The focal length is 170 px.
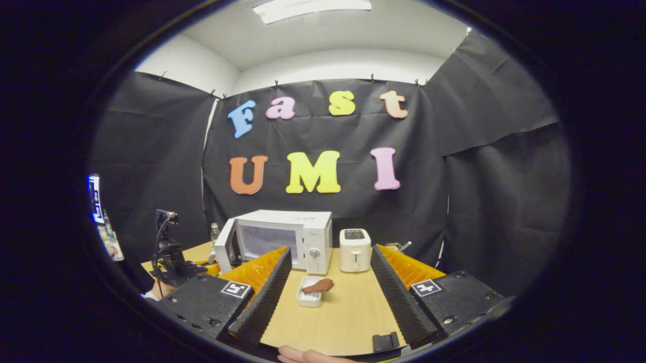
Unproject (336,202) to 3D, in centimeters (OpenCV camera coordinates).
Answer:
(7.7, 12.9, 102.6)

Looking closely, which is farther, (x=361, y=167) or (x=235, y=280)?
(x=361, y=167)

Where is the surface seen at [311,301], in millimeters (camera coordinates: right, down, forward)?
(-38, 380, 347)

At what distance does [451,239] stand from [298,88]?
5.677ft

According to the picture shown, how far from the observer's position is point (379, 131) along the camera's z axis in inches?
40.36

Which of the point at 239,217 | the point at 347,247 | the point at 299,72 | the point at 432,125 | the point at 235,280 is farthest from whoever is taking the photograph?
the point at 299,72

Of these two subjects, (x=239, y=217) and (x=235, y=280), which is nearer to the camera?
(x=235, y=280)

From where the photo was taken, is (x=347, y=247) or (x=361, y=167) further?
(x=361, y=167)

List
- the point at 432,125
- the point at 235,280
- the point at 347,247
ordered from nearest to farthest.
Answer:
the point at 235,280 → the point at 347,247 → the point at 432,125

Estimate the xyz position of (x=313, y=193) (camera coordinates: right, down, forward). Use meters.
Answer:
(-0.077, 0.064, 1.053)

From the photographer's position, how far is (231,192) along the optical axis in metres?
1.10

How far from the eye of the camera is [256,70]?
126.8 cm

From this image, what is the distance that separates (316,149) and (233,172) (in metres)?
0.68

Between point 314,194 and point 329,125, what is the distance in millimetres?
568

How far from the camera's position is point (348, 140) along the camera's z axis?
1061 millimetres

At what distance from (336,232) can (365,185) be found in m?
0.39

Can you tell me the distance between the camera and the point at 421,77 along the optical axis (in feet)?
3.25

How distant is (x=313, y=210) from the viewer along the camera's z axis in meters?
1.05

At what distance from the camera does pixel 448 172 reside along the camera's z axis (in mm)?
842

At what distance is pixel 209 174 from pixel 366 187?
4.129 ft

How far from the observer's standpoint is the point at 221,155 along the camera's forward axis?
112.7 centimetres

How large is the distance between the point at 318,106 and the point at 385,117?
20.24 inches

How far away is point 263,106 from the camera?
3.700 ft
